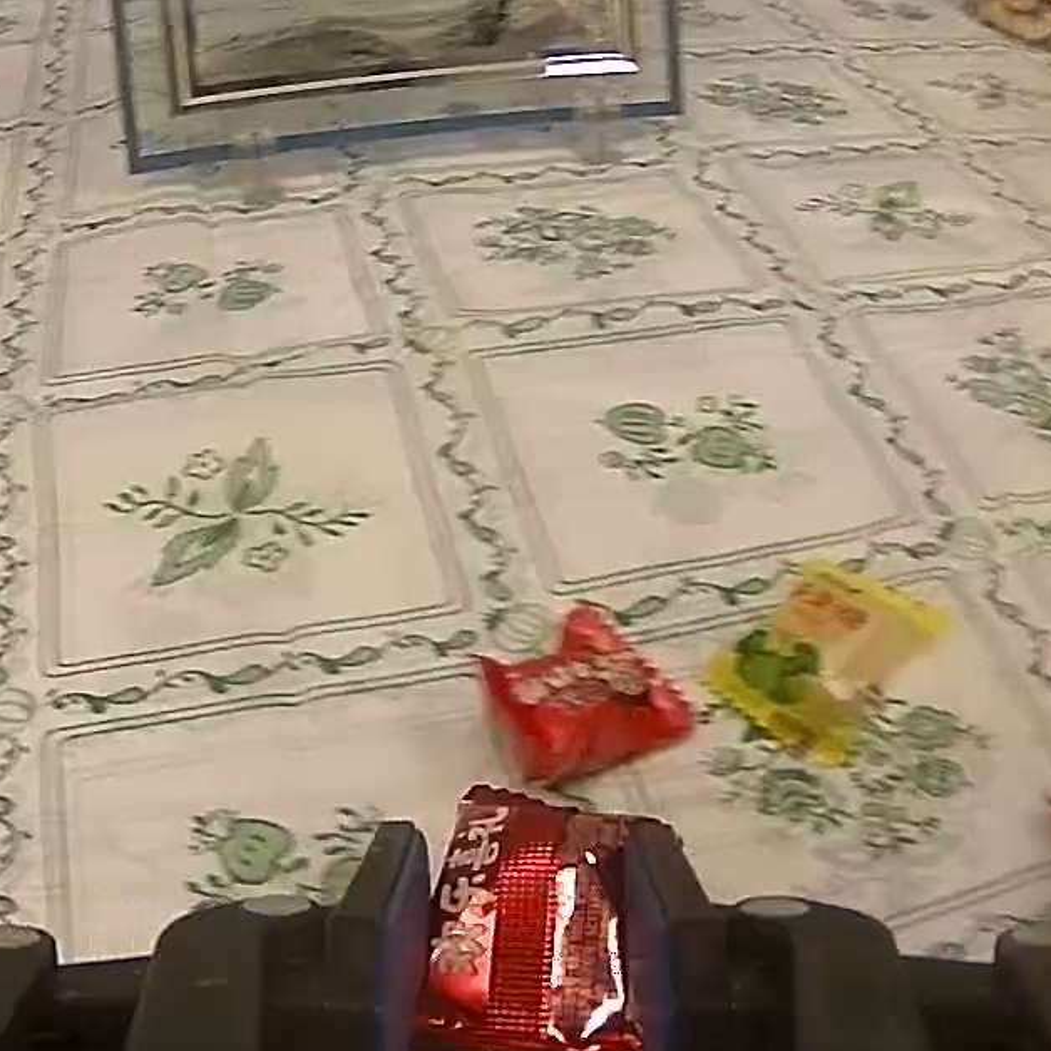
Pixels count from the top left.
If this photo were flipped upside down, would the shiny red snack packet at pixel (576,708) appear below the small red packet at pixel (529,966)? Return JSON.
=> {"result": "yes"}
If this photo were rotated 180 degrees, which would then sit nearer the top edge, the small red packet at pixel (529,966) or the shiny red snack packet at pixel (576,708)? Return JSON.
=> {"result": "the small red packet"}
